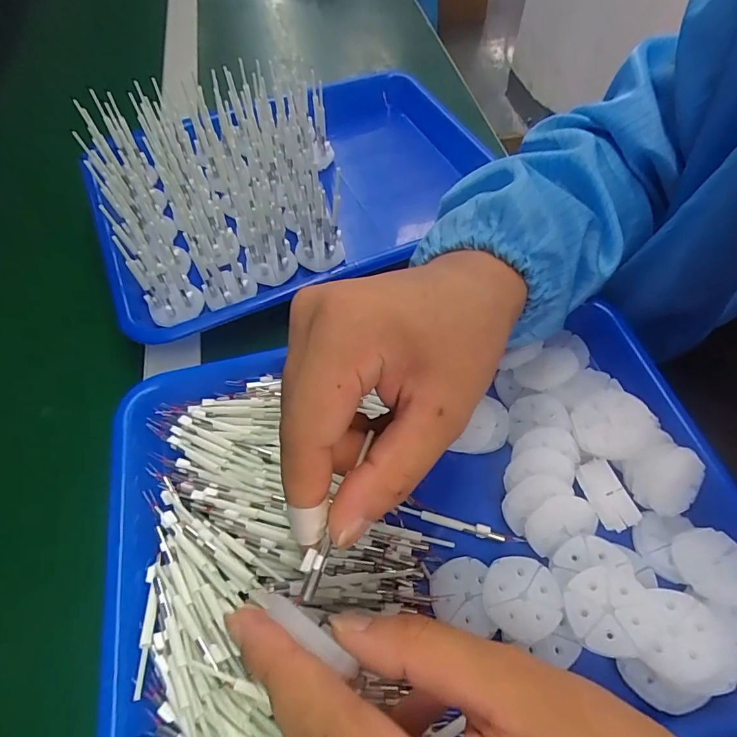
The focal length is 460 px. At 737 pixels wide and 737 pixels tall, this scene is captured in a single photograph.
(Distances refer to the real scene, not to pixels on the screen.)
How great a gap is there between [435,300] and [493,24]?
269.5 cm

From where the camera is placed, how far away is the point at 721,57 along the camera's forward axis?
234 millimetres

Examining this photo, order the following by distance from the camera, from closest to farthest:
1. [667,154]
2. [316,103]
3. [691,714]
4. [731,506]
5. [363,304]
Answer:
1. [363,304]
2. [691,714]
3. [731,506]
4. [667,154]
5. [316,103]

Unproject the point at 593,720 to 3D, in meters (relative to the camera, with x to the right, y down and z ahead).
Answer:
(0.066, 0.103, 0.131)

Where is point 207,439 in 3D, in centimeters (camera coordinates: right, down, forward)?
(-9.6, 4.3, 27.2)

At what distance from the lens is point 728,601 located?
21.8 centimetres

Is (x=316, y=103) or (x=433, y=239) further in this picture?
(x=316, y=103)

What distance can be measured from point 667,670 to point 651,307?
218mm

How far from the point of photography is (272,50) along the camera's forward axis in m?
0.63

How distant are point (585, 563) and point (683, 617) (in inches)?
1.75

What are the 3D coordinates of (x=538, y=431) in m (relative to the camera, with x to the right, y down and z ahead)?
(0.096, 0.036, 0.257)

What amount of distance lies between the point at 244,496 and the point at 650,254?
0.28 meters

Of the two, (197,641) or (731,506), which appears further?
(731,506)

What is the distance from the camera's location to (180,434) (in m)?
0.27

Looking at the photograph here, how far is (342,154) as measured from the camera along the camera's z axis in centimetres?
44.1

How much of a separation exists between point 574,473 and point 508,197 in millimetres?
150

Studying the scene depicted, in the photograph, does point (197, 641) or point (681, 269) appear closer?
point (197, 641)

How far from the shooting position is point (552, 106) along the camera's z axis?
1681 millimetres

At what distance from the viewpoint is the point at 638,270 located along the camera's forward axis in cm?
29.9

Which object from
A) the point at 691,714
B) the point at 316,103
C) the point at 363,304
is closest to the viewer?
the point at 363,304

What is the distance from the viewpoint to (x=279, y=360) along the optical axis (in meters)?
0.29

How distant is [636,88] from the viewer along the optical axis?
0.28 metres

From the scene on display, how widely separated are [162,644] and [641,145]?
377mm
